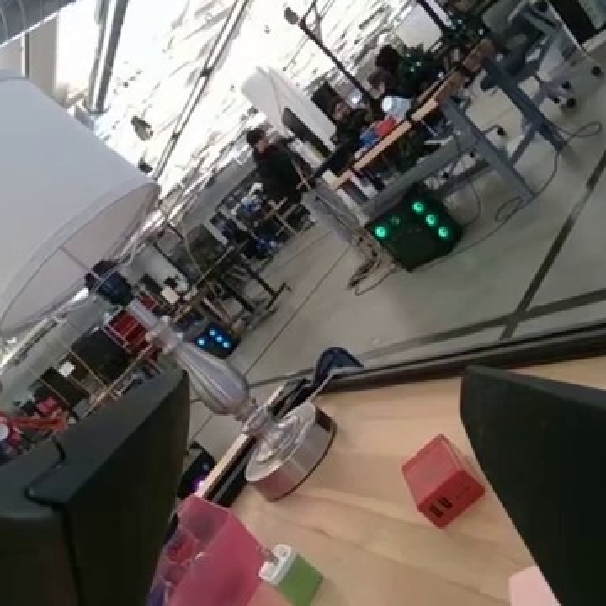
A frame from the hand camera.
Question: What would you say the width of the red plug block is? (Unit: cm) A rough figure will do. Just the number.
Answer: 4

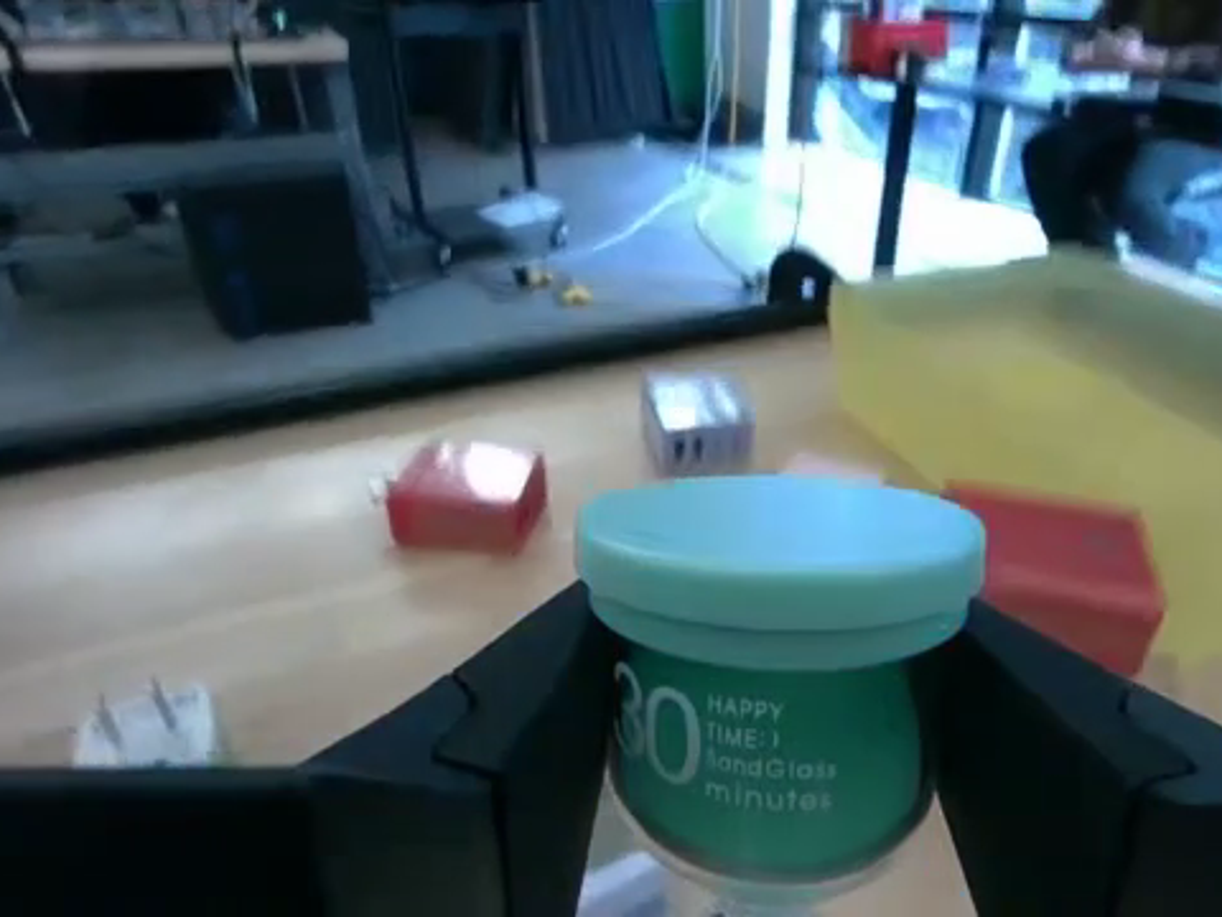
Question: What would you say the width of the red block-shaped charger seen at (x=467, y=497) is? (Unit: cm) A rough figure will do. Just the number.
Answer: 5

